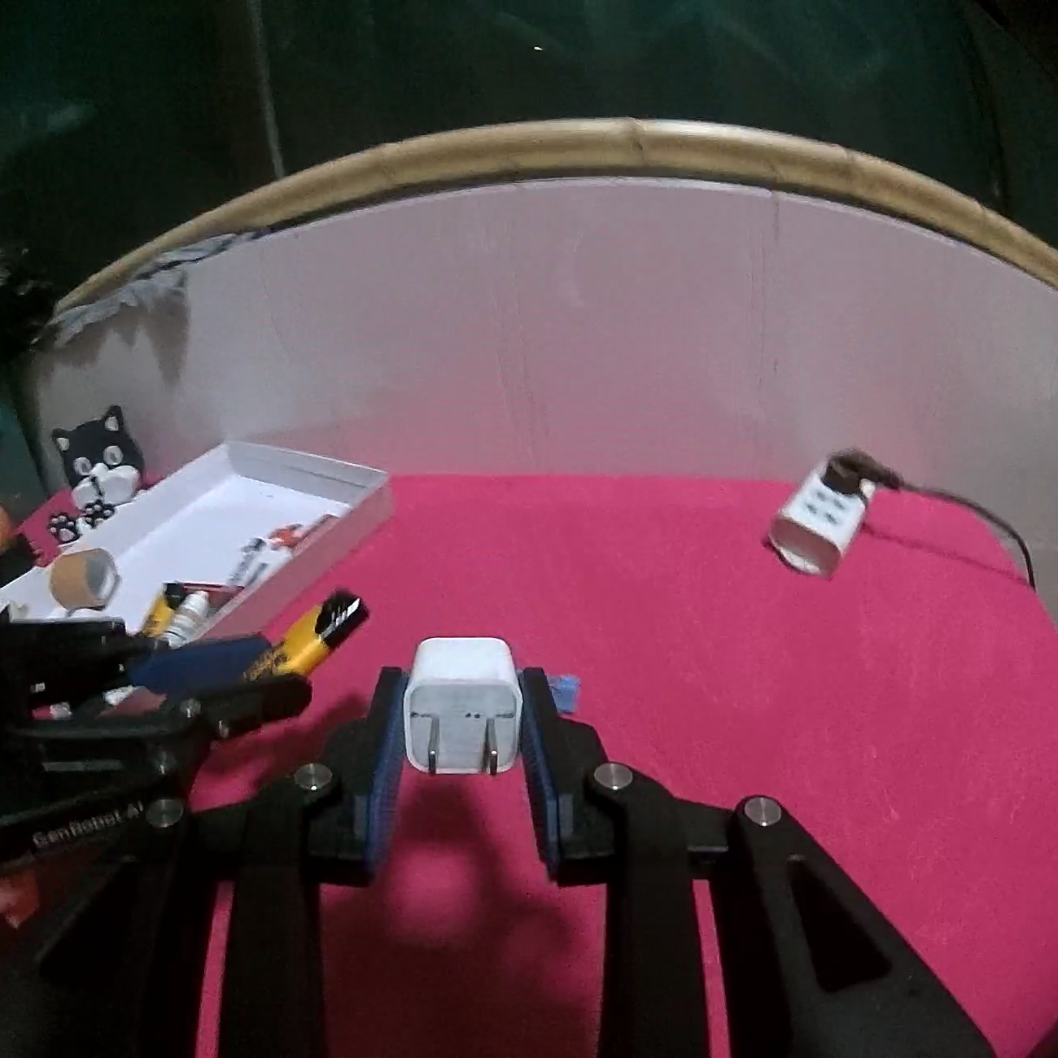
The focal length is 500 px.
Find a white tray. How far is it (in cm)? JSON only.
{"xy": [304, 472], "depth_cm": 45.5}
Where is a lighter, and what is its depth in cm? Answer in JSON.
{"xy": [312, 639], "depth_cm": 18.1}
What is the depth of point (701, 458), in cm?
38.7
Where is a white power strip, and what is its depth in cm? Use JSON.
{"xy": [817, 521], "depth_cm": 27.8}
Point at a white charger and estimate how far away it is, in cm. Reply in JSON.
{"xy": [461, 704], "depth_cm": 10.4}
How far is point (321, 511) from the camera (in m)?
0.435
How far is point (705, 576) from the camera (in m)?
0.301
